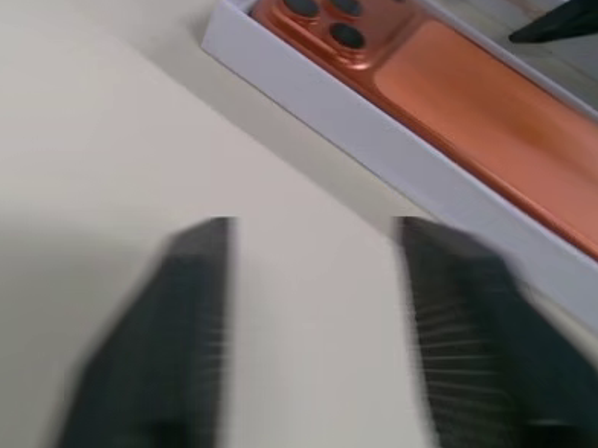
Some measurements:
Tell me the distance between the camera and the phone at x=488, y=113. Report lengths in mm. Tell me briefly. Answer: Looks like 210 millimetres.
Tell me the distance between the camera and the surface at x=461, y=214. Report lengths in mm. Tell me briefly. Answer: Looks like 193 millimetres.
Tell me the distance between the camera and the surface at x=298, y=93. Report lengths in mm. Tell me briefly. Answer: Looks like 193 millimetres.
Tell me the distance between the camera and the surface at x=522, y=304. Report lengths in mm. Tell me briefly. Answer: Looks like 79 millimetres.
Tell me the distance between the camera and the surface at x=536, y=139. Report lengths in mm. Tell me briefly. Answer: Looks like 213 millimetres.
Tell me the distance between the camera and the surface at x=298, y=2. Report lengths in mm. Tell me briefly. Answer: Looks like 194 millimetres.
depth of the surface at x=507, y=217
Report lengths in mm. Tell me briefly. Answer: Somewhere near 186 millimetres.
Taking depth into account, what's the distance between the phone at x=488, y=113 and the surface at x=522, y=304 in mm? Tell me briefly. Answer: The distance is about 145 millimetres.
